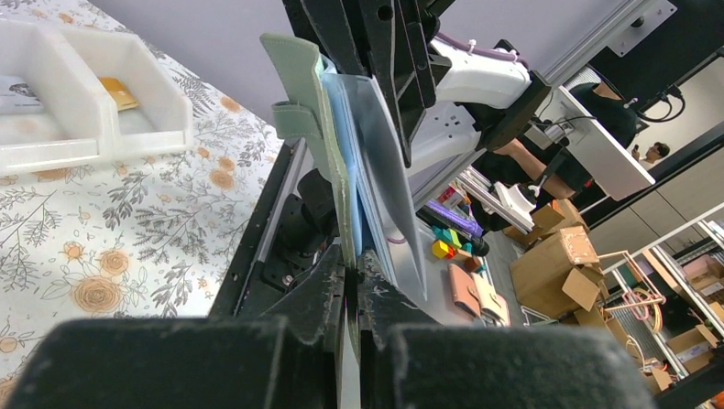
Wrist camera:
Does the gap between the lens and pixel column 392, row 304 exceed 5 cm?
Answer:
Yes
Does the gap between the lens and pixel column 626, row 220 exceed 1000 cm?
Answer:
No
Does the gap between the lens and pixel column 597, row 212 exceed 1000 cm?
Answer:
No
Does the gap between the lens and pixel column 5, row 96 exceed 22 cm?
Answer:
Yes
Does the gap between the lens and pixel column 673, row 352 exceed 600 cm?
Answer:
No
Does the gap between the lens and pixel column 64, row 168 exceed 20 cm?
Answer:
Yes
